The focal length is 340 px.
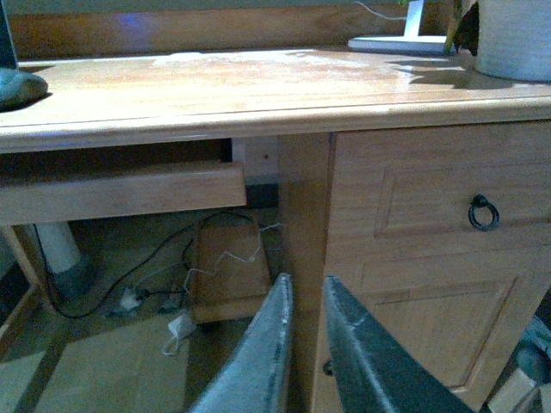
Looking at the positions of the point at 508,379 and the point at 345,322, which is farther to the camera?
the point at 508,379

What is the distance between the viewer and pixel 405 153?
38.9 cm

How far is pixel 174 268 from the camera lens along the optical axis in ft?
4.280

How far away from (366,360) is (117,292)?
130.5cm

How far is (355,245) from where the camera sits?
1.513 feet

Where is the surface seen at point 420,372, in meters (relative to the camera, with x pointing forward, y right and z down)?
(0.064, 0.027, 0.030)

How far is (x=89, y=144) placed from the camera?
1.110 feet

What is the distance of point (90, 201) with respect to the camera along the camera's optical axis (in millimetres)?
362

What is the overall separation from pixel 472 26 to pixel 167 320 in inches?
42.39

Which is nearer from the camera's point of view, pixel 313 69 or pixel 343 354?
pixel 343 354

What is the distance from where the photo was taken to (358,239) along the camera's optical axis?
1.496 feet

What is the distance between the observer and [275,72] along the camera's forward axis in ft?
1.706

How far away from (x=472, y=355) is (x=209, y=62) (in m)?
0.745

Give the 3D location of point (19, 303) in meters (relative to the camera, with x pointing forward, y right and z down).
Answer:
(1.075, -0.812, 0.294)

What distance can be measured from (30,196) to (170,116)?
16.8 centimetres

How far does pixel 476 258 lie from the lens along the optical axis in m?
0.502

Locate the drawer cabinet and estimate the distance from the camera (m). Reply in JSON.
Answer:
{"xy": [430, 259], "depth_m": 0.491}

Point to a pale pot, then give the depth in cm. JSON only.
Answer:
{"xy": [516, 39], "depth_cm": 42.2}

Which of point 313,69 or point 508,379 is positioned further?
point 508,379
